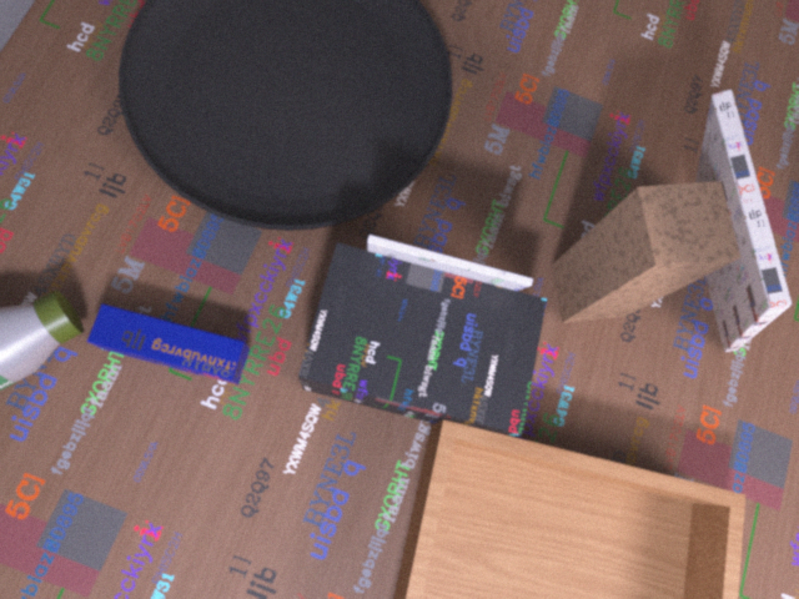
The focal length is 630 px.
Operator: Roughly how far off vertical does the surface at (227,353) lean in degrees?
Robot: 90°
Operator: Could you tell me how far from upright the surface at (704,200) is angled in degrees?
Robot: 90°
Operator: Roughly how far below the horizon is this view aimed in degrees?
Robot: 74°
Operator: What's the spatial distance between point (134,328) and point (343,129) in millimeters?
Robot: 199 mm
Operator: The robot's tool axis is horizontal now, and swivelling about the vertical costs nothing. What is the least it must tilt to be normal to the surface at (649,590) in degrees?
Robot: 90°
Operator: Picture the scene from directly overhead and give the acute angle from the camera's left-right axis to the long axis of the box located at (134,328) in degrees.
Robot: 14°
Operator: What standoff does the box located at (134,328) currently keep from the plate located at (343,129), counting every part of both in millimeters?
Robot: 76 mm
